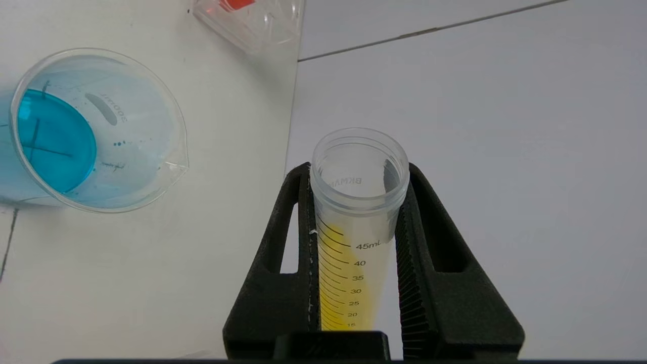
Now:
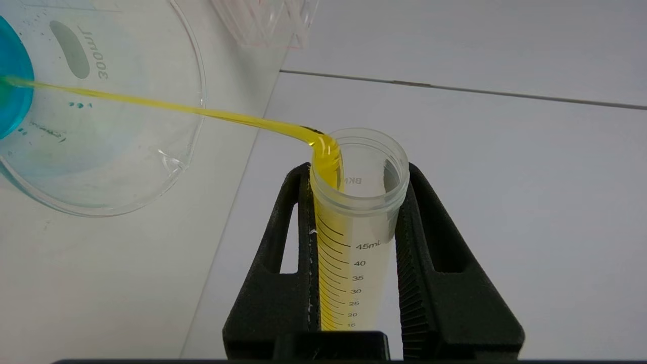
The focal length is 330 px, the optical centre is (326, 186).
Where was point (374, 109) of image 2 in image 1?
[386, 71]
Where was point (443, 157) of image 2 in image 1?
[460, 99]
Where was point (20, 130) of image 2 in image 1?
[94, 170]
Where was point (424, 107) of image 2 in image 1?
[434, 53]
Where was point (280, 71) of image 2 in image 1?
[298, 61]
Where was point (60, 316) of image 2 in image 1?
[158, 293]
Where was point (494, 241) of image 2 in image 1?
[527, 172]
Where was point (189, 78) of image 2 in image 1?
[209, 96]
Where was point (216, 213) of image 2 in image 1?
[267, 200]
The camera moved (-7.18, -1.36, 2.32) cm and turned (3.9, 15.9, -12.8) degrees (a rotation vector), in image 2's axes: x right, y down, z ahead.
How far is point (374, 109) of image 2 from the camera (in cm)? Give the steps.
Match in image 1: (386, 71)
Lens distortion: small
Without the rotation = (386, 71) rotated by (-3.9, -15.9, 12.8) degrees = (315, 103)
Parallax in x = 315 - 374 = -59 px
Pixels from centre = 315 - 326 = -11 px
Depth = (focal length * move right - pixels from centre * move ahead) / parallax = (330 * (-7.18) - (-11) * 2.32) / (-59) = (-2369.4 - (-25.52)) / (-59) = -2343.88 / (-59) = 39.7 cm
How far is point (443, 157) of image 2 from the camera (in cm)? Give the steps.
Match in image 1: (460, 99)
Lens distortion: small
Without the rotation = (460, 99) rotated by (-3.9, -15.9, 12.8) degrees = (373, 147)
Parallax in x = 373 - 443 = -70 px
Pixels from centre = 373 - 326 = 47 px
Depth = (focal length * move right - pixels from centre * move ahead) / parallax = (330 * (-7.18) - 47 * 2.32) / (-70) = (-2369.4 - 109.04) / (-70) = -2478.44 / (-70) = 35.4 cm
